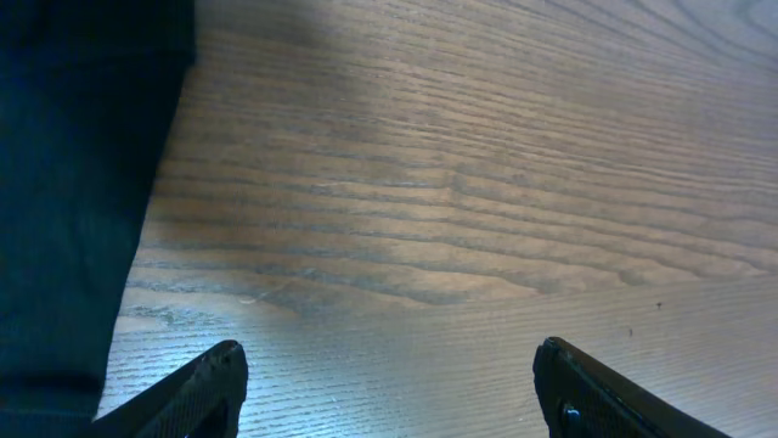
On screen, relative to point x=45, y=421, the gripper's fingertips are higher.
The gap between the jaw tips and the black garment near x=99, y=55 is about 7.0 in.
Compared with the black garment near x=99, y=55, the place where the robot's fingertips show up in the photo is lower.
